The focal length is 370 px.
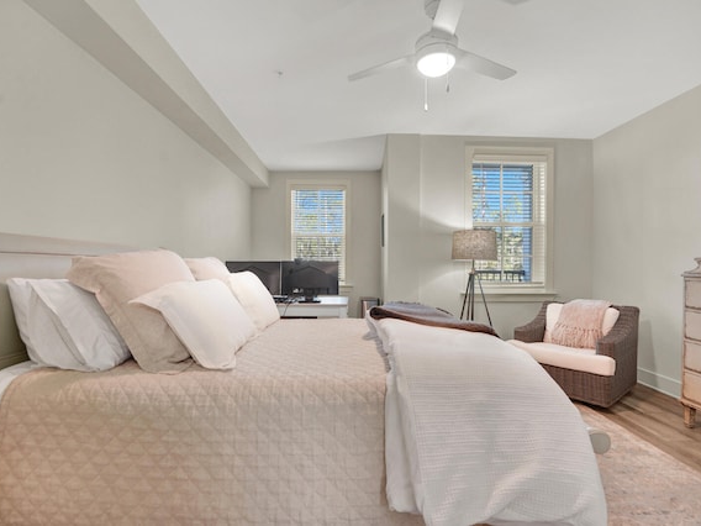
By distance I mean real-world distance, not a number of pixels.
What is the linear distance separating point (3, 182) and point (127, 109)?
1.02 meters

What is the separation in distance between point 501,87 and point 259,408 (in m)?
2.92

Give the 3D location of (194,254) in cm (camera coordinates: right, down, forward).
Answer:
(-139, -7, 335)

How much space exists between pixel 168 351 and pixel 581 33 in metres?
2.82

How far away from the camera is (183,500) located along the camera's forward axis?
3.84 feet

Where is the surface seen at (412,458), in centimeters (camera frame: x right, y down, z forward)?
(19, 58, 110)

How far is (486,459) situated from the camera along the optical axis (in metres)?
1.09

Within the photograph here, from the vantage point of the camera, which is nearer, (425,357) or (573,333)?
(425,357)

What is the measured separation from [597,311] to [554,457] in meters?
2.53

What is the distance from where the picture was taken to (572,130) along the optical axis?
3853mm

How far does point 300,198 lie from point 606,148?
3.88 metres

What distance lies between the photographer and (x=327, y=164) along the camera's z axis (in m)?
5.21

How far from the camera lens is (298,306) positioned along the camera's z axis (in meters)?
3.35

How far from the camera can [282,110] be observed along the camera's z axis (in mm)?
3353

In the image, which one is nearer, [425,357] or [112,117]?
[425,357]

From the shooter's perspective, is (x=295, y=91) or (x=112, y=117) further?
(x=295, y=91)

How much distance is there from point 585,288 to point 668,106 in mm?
1886

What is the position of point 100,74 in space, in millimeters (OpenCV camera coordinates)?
(-1349, -1017, 2031)

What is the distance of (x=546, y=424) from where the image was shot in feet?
3.74

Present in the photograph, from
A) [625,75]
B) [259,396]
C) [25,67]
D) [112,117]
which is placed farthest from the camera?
[625,75]

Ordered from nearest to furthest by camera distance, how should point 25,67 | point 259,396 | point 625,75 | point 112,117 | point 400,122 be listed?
point 259,396
point 25,67
point 112,117
point 625,75
point 400,122

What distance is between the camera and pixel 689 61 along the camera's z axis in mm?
2528

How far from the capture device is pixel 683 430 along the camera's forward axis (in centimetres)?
241
